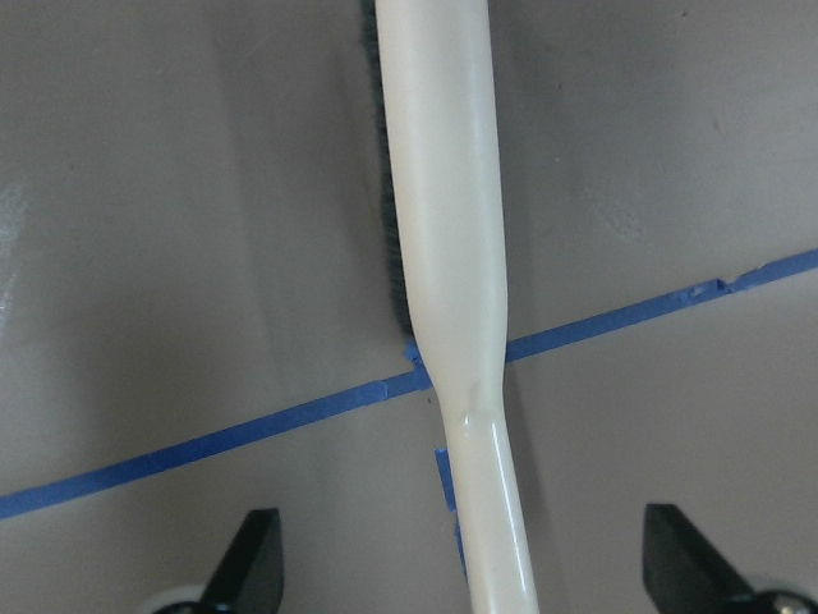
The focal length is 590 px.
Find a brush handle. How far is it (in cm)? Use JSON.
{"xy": [432, 41], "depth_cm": 19.2}
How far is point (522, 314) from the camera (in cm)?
27.8
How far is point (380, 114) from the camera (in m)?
0.249
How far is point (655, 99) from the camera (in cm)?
27.0
